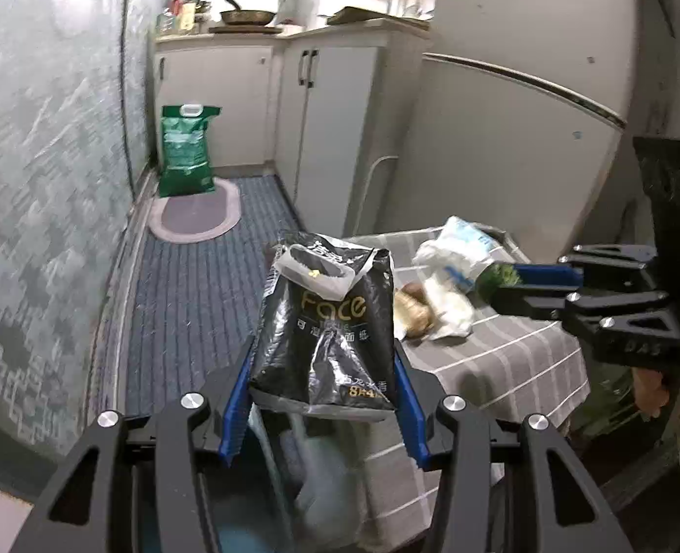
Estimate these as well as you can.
Operator: Which one is closer up, pixel x=71, y=238 or pixel x=208, y=438?
Robot: pixel x=208, y=438
Operator: what is distance between pixel x=208, y=438 and pixel x=433, y=429
Robot: 6.0 cm
Operator: Does pixel x=433, y=429 lie beyond 20 cm of the camera?
Robot: no
Operator: Estimate the distance from the camera to pixel x=131, y=115.
Robot: 81.7 cm
Operator: How far from the camera would you say pixel x=513, y=241 is?
Robot: 36.3 cm
Operator: how much further back is pixel x=249, y=111 compared to pixel x=112, y=393
Robot: 73.2 cm
